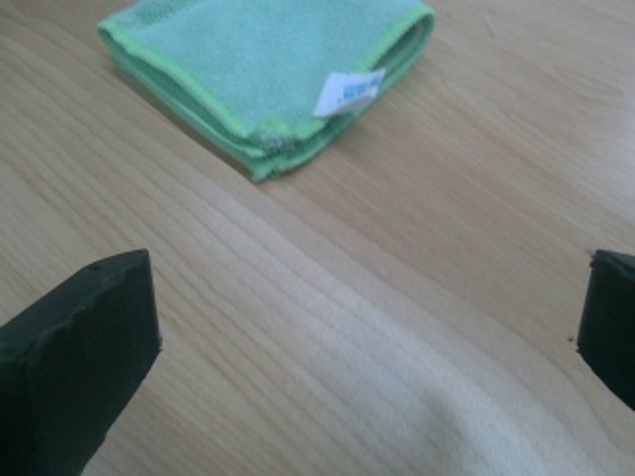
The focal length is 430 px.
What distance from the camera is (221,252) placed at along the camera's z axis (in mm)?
175

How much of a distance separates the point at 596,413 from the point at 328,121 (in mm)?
156

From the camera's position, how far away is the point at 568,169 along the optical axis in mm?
194

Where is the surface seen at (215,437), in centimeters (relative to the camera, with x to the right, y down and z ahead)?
(-3.4, 6.6, 14.2)

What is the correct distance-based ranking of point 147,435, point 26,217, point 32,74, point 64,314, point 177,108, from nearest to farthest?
point 64,314 < point 147,435 < point 26,217 < point 177,108 < point 32,74

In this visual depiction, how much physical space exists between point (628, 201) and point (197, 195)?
18.8 cm

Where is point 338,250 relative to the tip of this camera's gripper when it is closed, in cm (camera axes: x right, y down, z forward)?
(-0.3, -0.1, 6.3)

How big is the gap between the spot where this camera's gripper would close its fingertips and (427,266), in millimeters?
67

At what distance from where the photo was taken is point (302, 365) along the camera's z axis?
0.502 ft

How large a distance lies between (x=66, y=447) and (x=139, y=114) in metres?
0.185

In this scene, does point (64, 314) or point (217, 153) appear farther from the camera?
point (217, 153)

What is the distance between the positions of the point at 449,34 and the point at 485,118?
0.215ft

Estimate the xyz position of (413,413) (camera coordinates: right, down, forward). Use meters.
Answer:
(0.033, 0.059, 0.145)

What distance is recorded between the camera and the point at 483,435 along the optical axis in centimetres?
14.1

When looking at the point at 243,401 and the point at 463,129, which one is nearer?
the point at 243,401

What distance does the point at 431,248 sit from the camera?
6.88 inches

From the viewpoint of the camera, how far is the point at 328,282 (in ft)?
0.552

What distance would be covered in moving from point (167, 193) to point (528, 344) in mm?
158

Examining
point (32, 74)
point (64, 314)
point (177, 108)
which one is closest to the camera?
point (64, 314)

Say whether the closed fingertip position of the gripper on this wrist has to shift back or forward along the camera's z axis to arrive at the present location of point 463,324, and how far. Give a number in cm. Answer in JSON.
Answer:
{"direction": "forward", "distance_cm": 4.7}

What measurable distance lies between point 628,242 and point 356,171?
11.8 cm

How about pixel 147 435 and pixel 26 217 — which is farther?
pixel 26 217

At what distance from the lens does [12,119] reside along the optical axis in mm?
213

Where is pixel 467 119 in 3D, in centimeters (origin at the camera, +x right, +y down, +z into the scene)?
(7.4, -5.8, 20.9)

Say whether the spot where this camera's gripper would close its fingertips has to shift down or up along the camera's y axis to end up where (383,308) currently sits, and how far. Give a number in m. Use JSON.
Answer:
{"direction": "down", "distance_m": 0.020}

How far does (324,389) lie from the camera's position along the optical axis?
149 millimetres

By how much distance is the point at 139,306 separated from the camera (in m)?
0.078
